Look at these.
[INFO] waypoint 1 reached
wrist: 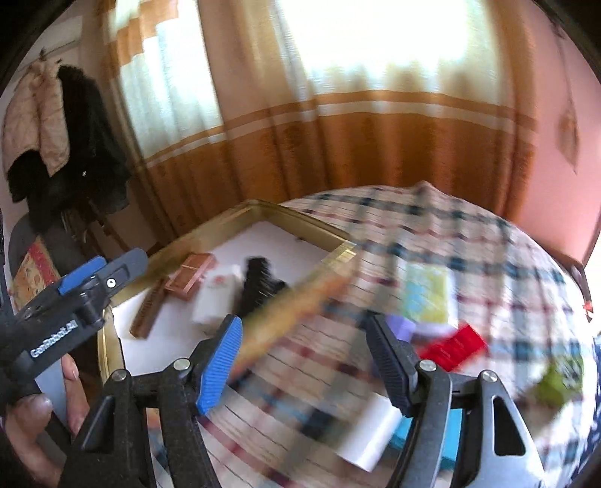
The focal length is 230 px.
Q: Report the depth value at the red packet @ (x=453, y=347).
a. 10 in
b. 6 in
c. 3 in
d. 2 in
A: b
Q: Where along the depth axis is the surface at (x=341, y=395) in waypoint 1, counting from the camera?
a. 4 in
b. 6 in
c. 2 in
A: b
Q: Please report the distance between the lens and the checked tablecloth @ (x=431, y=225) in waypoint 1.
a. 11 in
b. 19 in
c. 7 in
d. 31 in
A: a
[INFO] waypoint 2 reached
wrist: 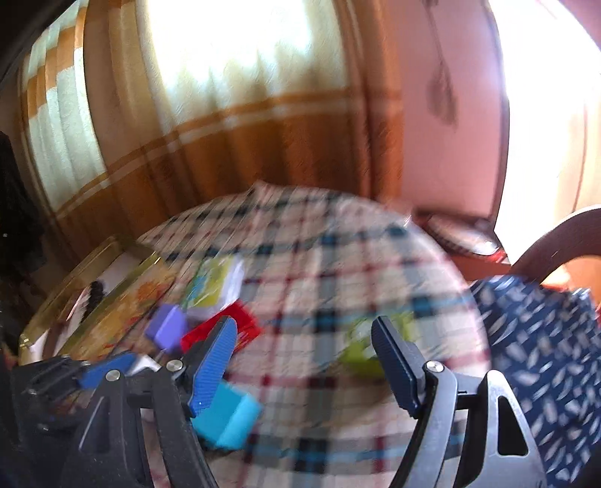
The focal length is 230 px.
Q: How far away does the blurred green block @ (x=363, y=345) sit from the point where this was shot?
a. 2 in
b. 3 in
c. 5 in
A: c
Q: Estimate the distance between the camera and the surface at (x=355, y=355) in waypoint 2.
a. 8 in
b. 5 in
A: b
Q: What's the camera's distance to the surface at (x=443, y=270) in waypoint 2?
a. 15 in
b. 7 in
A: b
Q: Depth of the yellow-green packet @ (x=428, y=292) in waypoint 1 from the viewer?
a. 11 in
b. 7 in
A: b
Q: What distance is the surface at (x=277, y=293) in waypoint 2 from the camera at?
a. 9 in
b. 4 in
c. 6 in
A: a
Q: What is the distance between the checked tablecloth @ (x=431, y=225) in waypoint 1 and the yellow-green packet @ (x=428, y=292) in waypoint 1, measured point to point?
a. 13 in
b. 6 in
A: b
